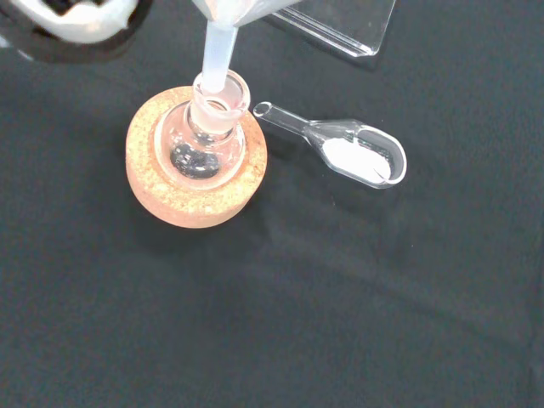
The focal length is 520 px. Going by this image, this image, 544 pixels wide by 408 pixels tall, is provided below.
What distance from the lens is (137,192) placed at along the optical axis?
29.5 centimetres

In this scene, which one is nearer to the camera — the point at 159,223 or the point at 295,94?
the point at 159,223

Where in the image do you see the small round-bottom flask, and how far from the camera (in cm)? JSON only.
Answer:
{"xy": [206, 140], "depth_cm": 26.1}

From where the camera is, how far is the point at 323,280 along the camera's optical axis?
1.050 feet

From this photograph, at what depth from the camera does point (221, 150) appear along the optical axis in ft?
0.904

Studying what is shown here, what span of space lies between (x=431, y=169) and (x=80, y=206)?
235mm

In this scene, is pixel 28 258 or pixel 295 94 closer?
pixel 28 258

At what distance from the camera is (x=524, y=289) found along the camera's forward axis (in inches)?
14.18

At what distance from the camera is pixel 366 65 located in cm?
38.2

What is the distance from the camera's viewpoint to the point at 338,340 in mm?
311

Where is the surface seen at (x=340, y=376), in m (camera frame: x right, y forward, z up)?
(0.038, 0.304, -0.101)

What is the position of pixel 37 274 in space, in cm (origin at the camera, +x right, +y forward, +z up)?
(-12.4, 27.6, -3.7)

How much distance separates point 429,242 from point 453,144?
0.082 meters

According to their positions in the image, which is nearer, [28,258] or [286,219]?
[28,258]

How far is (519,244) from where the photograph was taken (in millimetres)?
371

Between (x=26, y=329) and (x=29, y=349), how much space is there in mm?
10

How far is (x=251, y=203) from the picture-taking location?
32.3 centimetres

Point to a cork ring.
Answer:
(161, 191)
